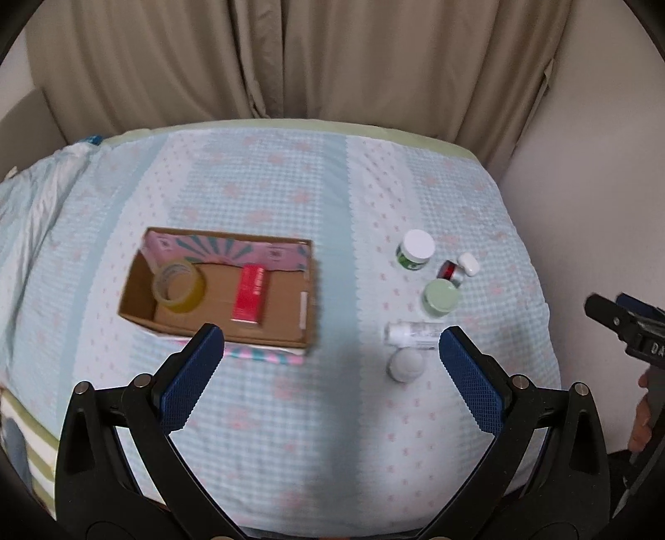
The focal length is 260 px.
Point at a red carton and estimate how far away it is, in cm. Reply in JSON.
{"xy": [249, 297], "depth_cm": 40.2}
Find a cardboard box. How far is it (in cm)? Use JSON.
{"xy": [137, 286], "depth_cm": 34.7}
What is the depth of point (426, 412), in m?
0.343
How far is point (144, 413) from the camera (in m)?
0.049
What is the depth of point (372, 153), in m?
0.680
